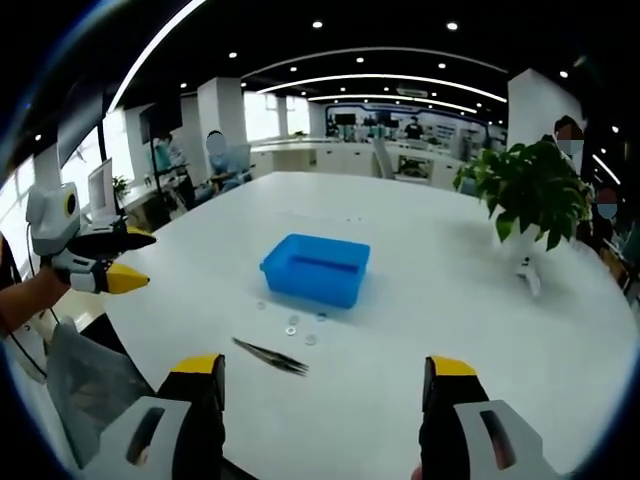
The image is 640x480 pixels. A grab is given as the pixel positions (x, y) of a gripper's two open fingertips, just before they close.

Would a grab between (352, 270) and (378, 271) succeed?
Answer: Yes

